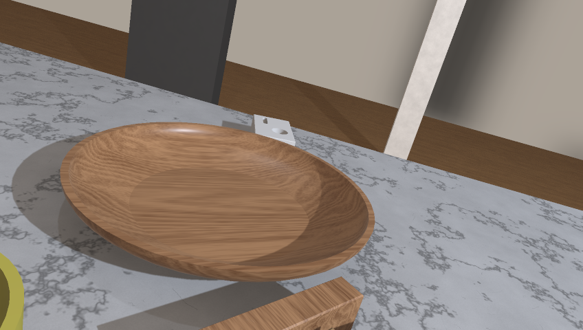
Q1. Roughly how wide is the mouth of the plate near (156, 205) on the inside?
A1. approximately 21.9 centimetres

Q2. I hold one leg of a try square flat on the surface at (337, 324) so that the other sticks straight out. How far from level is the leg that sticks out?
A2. approximately 0°

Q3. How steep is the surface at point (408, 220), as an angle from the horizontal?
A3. approximately 0°

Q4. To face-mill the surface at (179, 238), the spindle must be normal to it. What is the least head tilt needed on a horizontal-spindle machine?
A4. approximately 90°

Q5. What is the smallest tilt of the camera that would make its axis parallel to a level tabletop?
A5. approximately 21°

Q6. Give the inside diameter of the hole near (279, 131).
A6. approximately 1.9 centimetres

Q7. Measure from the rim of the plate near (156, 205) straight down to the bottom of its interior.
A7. approximately 2.7 centimetres

